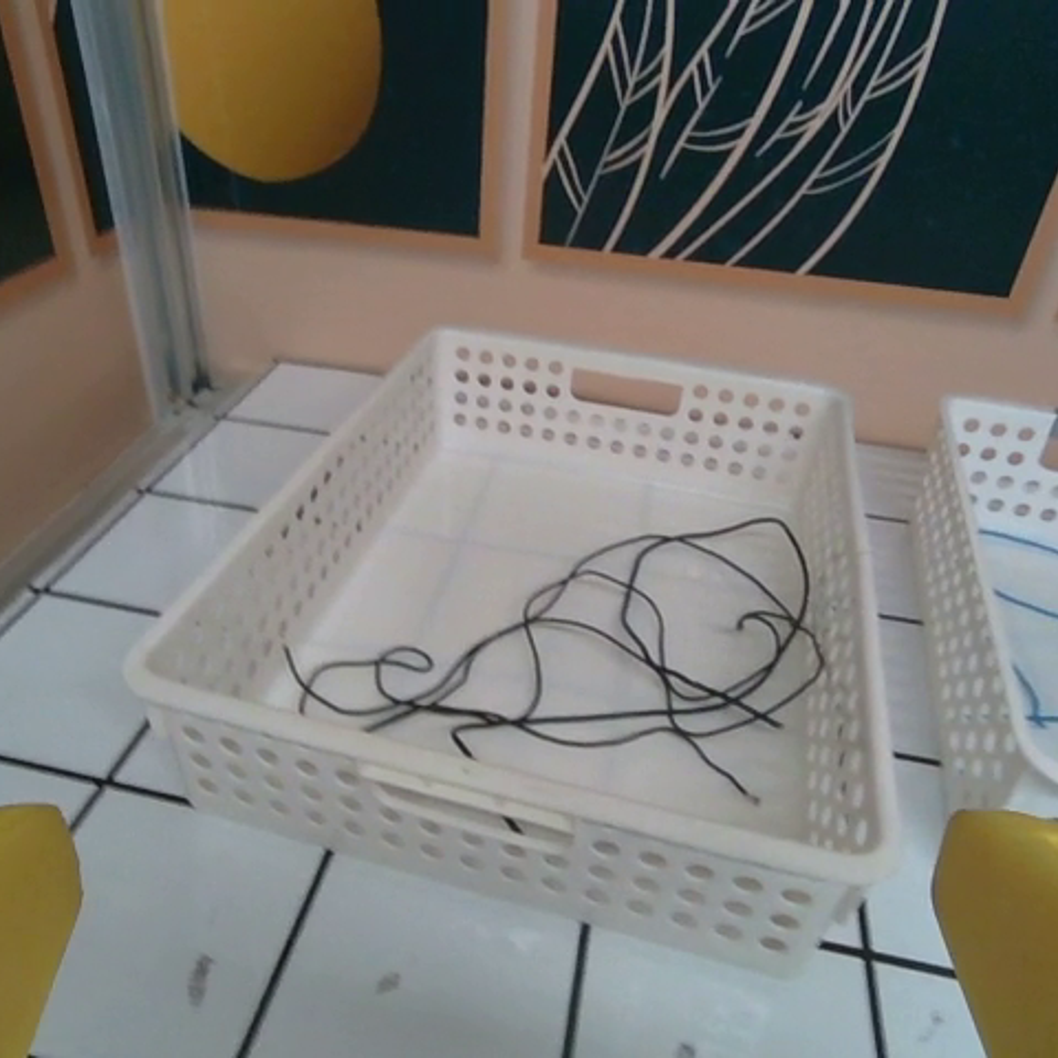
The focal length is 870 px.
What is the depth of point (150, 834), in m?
0.334
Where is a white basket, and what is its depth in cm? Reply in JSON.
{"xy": [638, 843], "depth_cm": 26.9}
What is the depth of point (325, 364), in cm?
68.2
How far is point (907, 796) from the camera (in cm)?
36.6
